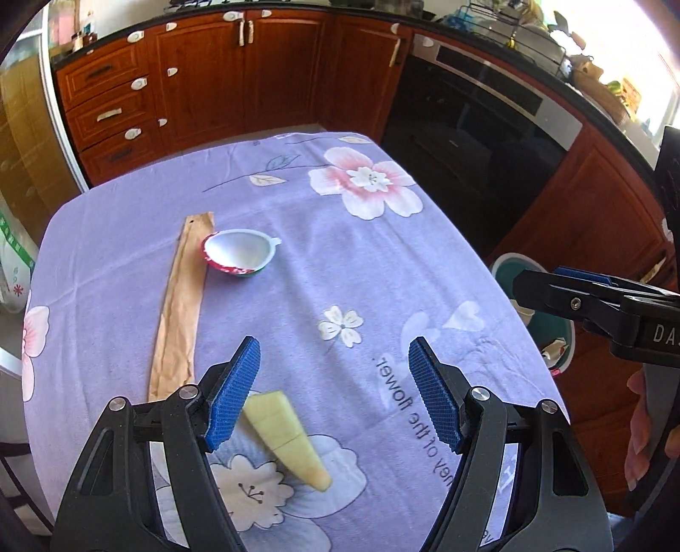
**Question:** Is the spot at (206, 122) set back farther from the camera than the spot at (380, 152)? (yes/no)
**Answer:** Yes.

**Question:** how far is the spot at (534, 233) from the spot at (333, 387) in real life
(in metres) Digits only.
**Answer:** 0.671

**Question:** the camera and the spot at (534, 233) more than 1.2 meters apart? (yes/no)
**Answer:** No.

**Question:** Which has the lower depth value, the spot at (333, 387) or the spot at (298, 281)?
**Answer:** spot at (333, 387)

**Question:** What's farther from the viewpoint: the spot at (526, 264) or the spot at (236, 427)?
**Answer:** spot at (526, 264)

